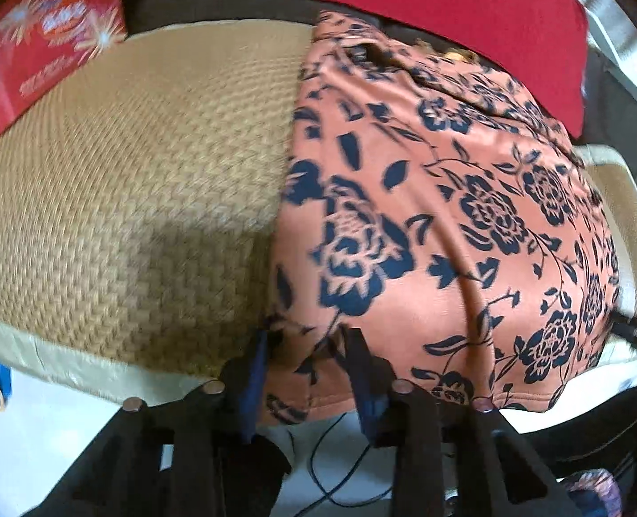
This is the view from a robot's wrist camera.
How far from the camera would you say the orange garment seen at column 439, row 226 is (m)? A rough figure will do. 0.13 m
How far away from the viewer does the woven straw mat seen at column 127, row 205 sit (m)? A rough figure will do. 0.09 m
